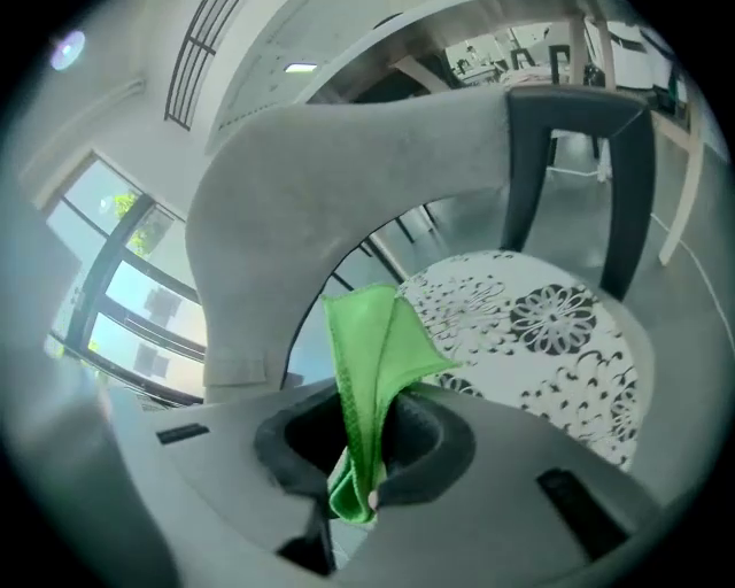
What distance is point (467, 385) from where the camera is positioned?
164 millimetres

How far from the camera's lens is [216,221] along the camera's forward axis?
0.670ft

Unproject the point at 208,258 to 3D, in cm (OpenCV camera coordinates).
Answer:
(-24.5, -5.0, 20.9)

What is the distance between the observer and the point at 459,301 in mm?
213

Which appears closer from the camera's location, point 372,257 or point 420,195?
point 420,195

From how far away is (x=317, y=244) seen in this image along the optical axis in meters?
0.27

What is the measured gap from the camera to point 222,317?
232 mm

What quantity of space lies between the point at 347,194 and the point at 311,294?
177 mm

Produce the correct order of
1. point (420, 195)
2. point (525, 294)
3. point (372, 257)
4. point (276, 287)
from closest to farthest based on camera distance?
point (525, 294) < point (420, 195) < point (276, 287) < point (372, 257)

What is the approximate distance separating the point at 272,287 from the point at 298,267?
5.5 cm

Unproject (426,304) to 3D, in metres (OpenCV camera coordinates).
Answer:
(0.086, 0.020, 0.244)

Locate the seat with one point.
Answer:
(540, 334)

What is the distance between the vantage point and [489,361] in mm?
161

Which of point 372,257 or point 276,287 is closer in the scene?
point 276,287

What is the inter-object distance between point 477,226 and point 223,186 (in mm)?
983

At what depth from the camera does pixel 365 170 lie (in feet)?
0.63

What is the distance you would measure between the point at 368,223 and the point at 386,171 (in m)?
0.09

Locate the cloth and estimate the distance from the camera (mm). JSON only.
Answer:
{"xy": [371, 356], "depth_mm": 96}

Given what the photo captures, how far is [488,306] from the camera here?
0.19 meters
